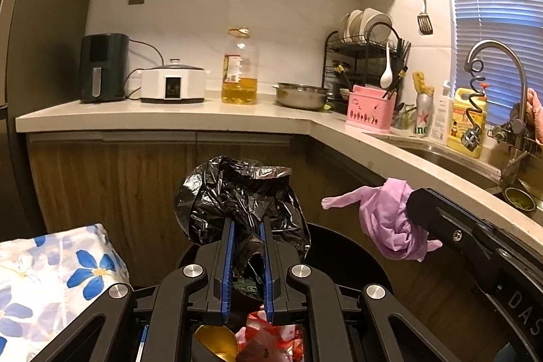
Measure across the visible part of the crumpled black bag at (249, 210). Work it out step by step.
Physical span ≈ 6.9 cm
Edge pixels: (182, 230), (296, 197)
Apparent span = √((296 - 182)² + (230 - 197)²) = 119 px
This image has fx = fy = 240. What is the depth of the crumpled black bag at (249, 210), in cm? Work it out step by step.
Distance = focal length × physical span / apparent span = 240 × 6.9 / 119 = 13.9 cm
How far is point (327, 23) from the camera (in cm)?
116.9
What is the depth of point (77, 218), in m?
0.69
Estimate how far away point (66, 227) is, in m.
0.69
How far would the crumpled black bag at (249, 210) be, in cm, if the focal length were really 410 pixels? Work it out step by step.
Distance = focal length × physical span / apparent span = 410 × 6.9 / 119 = 23.8 cm
